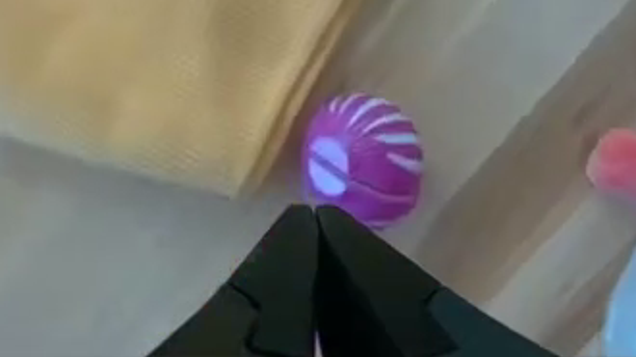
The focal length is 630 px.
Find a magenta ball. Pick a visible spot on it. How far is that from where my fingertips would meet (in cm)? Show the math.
Where the fingertips would meet: at (325, 239), depth ≈ 11.0 cm
Magenta ball: at (363, 155), depth ≈ 24.4 cm
Forward = object depth - fingertip depth = 24.4 - 11.0 = 13.4 cm
Right of the fingertips ≈ 2.7 cm
Down from the fingertips ≈ -0.9 cm
Total distance = √(forward² + right² + down²) = √(13.4² + 2.7² + (-0.9)²) = 13.7 cm
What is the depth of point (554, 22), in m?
0.25
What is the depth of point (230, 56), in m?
0.25
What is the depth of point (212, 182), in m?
0.25
